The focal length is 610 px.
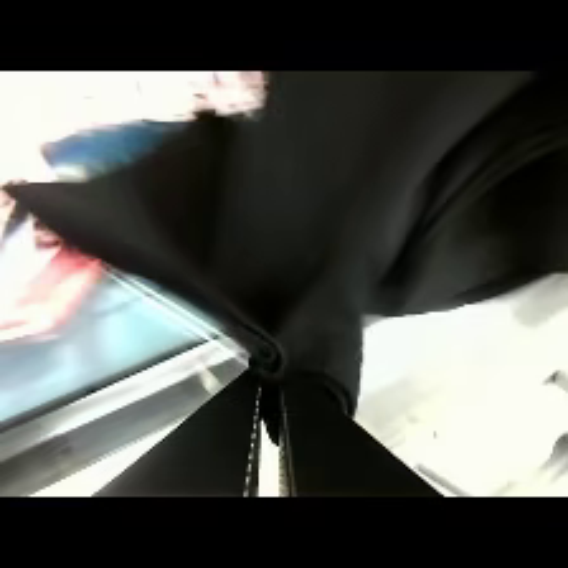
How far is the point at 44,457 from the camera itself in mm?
270

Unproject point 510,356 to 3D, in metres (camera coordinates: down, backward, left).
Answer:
(0.047, -0.452, -0.183)

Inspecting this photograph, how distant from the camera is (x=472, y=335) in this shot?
42.0 cm

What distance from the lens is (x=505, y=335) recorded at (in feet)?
1.45

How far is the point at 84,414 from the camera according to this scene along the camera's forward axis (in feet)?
0.91

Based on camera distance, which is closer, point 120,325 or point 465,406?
point 120,325

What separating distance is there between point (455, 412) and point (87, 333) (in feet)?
0.91

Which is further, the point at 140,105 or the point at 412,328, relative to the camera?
the point at 412,328

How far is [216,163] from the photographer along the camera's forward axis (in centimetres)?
27.2

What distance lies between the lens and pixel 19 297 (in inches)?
9.74

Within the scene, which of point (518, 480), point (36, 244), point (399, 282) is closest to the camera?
point (36, 244)

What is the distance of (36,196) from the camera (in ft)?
0.78

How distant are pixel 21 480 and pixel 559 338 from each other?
1.331ft

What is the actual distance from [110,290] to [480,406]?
0.30 metres

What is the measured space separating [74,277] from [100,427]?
74 millimetres

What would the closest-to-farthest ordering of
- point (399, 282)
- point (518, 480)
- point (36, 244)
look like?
point (36, 244), point (399, 282), point (518, 480)

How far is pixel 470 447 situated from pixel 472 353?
0.08m

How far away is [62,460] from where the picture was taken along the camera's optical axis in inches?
10.84

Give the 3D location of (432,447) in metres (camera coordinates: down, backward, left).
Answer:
(0.107, -0.421, -0.116)

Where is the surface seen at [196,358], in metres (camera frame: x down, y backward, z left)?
(0.032, -0.303, 0.034)

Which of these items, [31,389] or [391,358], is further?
[391,358]

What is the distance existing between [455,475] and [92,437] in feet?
0.93

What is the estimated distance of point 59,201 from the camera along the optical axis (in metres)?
0.24
